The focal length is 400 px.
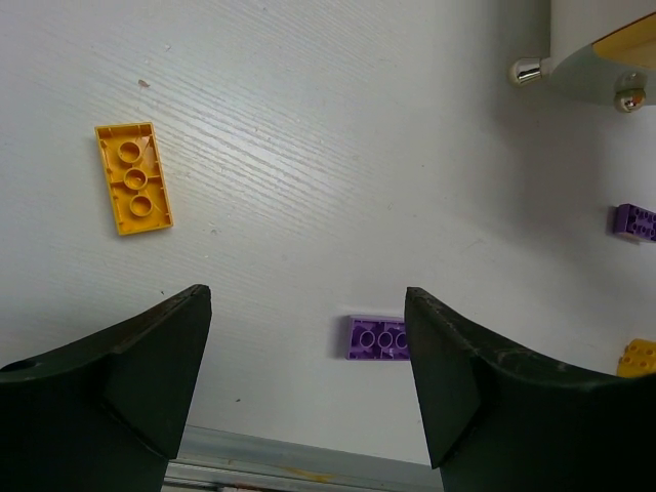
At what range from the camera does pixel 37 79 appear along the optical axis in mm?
235

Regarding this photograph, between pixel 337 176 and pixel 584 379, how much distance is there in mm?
261

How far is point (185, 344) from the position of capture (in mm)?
123

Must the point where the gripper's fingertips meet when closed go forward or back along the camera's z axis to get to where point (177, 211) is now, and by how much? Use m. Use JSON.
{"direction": "forward", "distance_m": 0.120}

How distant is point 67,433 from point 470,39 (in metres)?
0.402

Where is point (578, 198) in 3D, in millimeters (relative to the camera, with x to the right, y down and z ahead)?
(271, -54, 419)

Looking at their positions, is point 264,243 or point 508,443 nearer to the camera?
point 508,443

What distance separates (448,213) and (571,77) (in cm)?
14.6

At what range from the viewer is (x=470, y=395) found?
83 mm

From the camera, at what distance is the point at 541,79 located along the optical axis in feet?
1.277

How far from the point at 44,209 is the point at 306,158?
0.570 ft

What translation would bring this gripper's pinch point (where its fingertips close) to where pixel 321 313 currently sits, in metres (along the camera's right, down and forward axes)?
(0.006, 0.032, 0.163)

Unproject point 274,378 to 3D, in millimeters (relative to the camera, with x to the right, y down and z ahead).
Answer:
(-35, 96, 301)

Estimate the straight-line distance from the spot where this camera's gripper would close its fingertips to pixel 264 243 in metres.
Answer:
0.149

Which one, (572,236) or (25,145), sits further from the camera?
(572,236)

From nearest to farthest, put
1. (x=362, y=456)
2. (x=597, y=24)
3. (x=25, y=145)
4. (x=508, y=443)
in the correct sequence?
(x=508, y=443)
(x=25, y=145)
(x=597, y=24)
(x=362, y=456)

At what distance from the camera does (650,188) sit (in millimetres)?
465

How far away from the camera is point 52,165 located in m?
0.240

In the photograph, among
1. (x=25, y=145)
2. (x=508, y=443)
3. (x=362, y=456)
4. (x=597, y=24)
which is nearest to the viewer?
(x=508, y=443)

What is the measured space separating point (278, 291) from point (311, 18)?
204 mm

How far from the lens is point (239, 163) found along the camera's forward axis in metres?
0.283

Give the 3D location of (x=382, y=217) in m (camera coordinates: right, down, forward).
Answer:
(0.051, -0.026, 0.330)

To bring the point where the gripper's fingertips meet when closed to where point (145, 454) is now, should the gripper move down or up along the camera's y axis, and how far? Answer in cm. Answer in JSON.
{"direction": "down", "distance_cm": 3.3}

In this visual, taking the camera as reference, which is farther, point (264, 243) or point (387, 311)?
point (387, 311)

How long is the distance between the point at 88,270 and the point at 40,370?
0.667 ft

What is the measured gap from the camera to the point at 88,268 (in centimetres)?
25.1

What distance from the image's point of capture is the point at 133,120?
0.256m
